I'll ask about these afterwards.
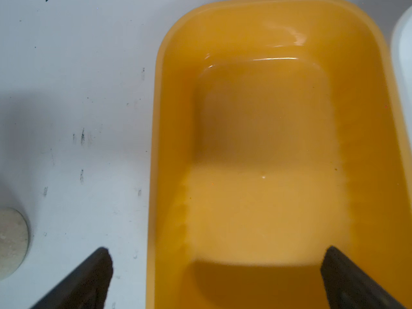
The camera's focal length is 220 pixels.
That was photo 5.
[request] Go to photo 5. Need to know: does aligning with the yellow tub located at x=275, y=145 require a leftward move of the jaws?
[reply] No.
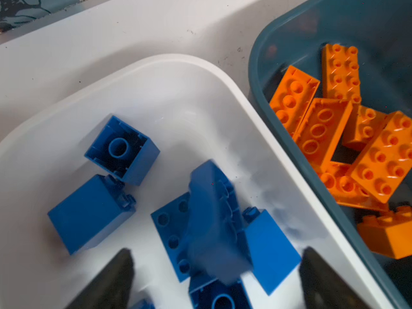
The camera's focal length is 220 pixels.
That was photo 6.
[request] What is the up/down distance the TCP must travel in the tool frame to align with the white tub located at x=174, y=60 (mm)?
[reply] 62 mm up.
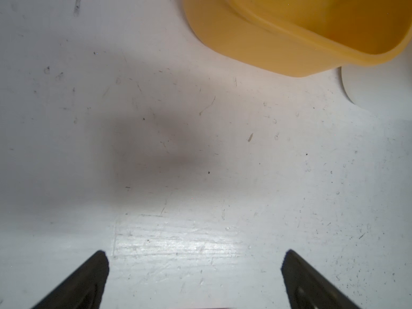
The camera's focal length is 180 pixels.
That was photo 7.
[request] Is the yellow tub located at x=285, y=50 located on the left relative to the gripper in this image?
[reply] No.
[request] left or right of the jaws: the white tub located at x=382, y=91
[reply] Right.
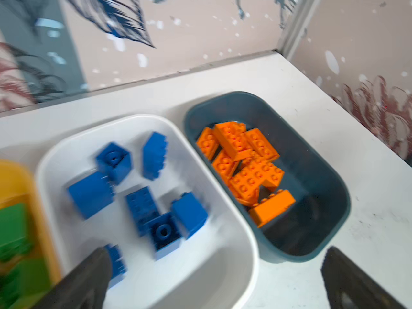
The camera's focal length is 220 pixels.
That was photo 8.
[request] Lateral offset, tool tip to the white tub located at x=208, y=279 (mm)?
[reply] 7 mm left.
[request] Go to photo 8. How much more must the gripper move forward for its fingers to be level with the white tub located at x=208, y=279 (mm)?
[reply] Roughly 96 mm.
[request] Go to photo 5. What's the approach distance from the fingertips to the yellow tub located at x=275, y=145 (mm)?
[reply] Roughly 114 mm.
